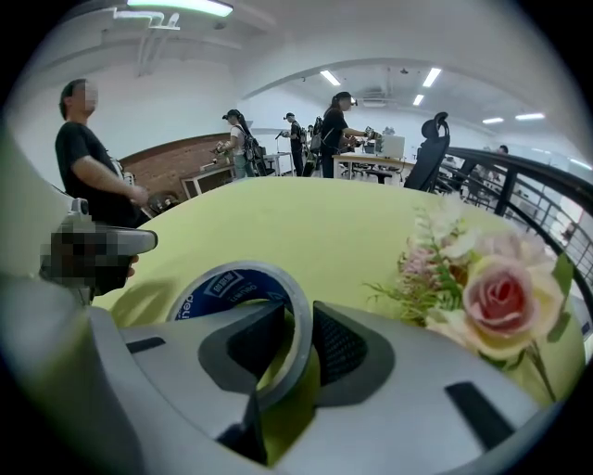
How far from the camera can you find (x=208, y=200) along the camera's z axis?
410 millimetres

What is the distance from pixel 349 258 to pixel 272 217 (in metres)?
0.156

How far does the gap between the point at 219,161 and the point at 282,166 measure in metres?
1.879

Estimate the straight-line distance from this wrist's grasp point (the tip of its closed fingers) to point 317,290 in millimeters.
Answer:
31

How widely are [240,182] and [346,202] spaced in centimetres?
50.0

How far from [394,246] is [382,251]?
0.076 feet

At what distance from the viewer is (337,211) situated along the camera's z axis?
0.249 metres

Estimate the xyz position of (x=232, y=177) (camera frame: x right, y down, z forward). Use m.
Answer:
(-1.492, -1.322, 2.930)

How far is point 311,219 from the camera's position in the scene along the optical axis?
235mm

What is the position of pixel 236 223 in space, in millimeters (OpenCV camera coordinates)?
(-114, -23, 252)

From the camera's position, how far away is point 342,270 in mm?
140

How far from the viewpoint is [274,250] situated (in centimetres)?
17.7

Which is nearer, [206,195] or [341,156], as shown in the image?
[206,195]

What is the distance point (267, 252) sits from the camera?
174mm

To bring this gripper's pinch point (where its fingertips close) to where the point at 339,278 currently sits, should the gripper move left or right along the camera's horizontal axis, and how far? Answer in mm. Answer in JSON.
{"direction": "right", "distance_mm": 49}

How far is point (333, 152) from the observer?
1.563 m

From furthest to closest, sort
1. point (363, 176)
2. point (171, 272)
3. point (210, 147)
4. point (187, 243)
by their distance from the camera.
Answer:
point (363, 176) > point (210, 147) > point (187, 243) > point (171, 272)

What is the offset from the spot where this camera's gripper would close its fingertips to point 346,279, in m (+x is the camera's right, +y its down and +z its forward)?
(0.056, -0.009, 0.023)

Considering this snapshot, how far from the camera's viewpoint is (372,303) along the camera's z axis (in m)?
0.105

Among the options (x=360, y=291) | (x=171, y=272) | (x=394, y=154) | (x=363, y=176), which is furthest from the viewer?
(x=363, y=176)

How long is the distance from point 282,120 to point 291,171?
5.073ft

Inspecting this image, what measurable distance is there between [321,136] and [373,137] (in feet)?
2.038

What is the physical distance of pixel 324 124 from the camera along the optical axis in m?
1.429

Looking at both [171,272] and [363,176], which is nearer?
[171,272]

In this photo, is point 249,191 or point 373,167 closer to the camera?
point 249,191

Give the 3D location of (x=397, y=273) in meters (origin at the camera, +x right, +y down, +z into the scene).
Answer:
(0.106, 0.040, 0.126)
